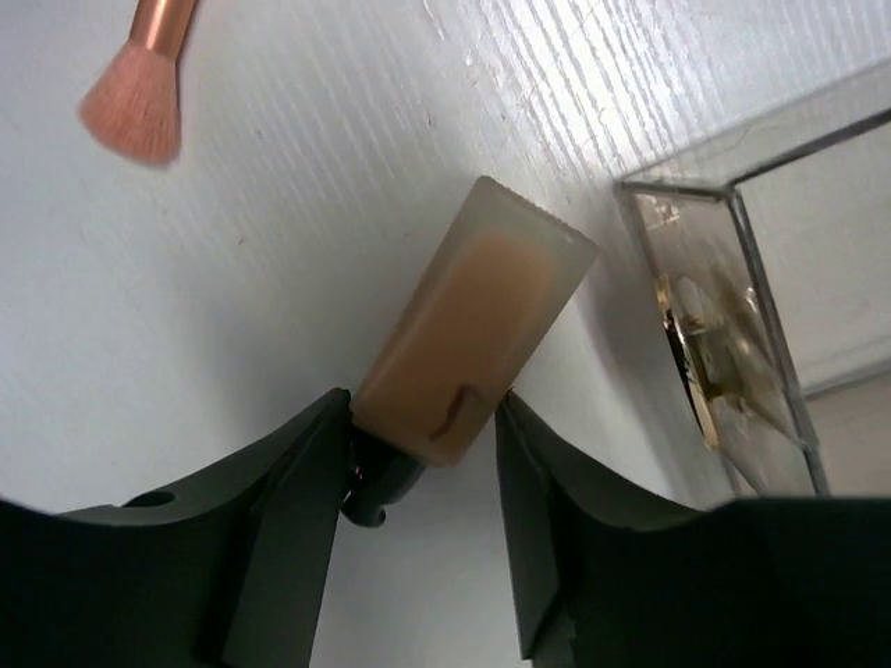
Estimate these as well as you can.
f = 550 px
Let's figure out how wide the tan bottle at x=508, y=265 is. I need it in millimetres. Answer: Somewhere near 32 mm.
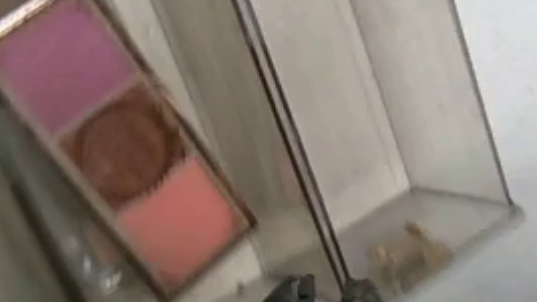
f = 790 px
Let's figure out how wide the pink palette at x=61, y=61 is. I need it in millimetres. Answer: Somewhere near 41 mm.
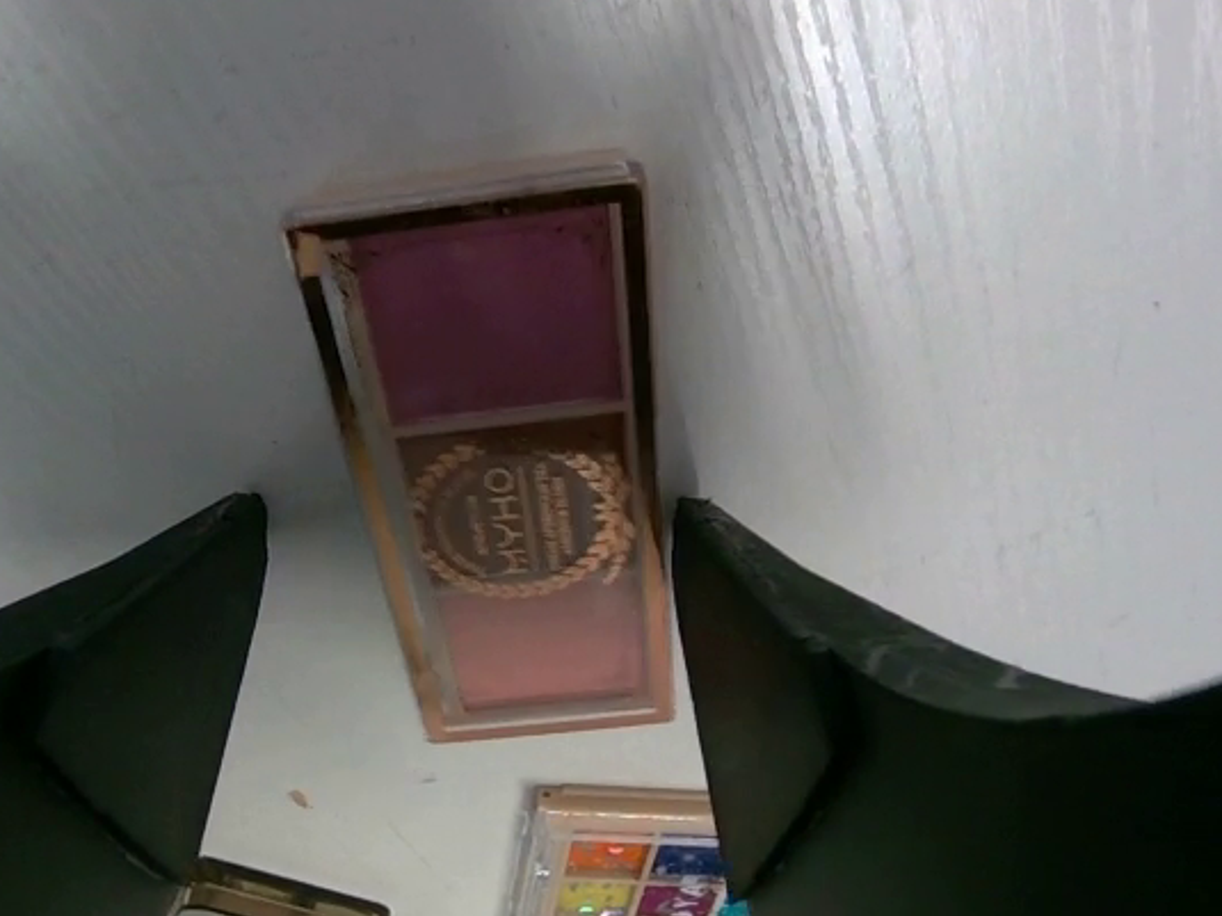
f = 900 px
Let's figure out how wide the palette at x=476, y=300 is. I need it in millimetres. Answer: Somewhere near 46 mm.
